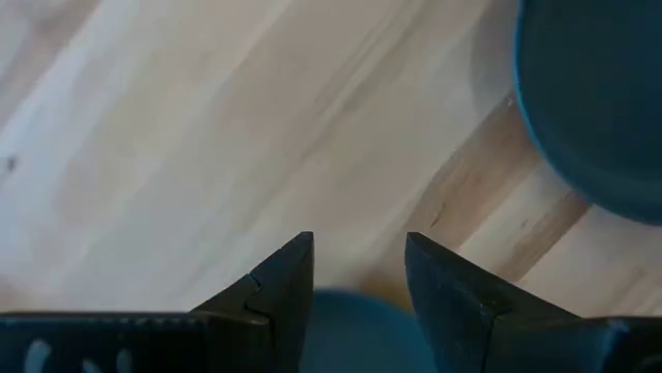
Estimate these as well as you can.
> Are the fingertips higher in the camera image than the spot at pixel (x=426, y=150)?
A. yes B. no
B. no
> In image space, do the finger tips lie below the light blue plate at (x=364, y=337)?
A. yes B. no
B. no
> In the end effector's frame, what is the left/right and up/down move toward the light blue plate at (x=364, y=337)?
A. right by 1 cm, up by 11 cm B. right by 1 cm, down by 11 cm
B. right by 1 cm, down by 11 cm
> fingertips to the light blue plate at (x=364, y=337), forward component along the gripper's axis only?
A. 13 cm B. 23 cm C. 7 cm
C. 7 cm
